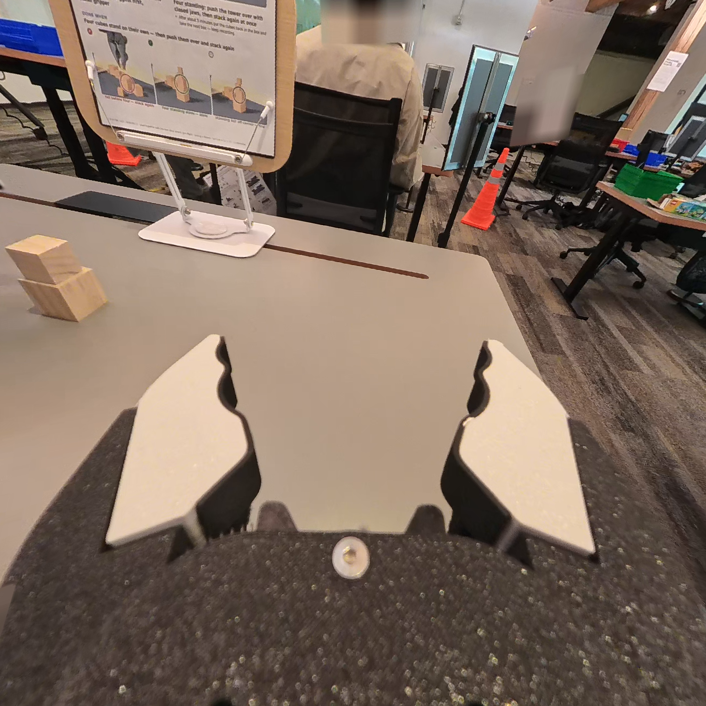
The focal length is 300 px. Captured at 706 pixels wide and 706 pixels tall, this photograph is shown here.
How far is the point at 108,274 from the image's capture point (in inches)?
18.25

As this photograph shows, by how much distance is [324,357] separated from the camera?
0.40 meters

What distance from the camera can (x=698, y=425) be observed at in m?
1.47

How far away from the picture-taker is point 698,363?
1.86 metres

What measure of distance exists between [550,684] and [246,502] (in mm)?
62

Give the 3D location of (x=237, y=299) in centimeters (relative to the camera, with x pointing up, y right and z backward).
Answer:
(8.4, -18.0, -46.3)

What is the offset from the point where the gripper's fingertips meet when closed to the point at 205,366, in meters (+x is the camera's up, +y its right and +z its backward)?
(-0.013, -0.050, 0.044)

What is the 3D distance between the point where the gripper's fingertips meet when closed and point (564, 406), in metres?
1.67

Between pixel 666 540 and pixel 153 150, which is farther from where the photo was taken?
pixel 153 150

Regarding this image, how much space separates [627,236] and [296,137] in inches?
106.08

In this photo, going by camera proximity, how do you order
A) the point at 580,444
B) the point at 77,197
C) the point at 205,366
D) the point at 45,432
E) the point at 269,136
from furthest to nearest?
the point at 77,197
the point at 269,136
the point at 45,432
the point at 205,366
the point at 580,444

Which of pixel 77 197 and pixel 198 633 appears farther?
pixel 77 197

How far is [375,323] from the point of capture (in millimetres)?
467

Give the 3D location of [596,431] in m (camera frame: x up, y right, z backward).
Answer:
(-0.357, 1.109, -1.346)

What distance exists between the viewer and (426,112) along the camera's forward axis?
279.2cm

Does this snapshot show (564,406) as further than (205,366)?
Yes

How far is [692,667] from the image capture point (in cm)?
4.2

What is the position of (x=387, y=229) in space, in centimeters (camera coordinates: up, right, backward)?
(61.7, 17.3, -147.6)

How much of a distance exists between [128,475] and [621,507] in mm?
105

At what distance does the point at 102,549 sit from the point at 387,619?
0.05 metres

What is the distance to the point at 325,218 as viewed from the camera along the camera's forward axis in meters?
1.34

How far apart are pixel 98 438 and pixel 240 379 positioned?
0.450ft

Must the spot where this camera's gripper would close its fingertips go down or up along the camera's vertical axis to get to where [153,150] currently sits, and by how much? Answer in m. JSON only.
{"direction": "up", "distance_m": 0.321}

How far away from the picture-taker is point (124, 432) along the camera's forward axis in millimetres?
75

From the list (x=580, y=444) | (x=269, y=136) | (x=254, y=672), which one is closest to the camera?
(x=254, y=672)

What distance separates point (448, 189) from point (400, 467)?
15.297ft

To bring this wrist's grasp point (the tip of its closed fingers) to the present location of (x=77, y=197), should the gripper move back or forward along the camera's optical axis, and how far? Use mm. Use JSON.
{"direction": "forward", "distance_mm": 506}
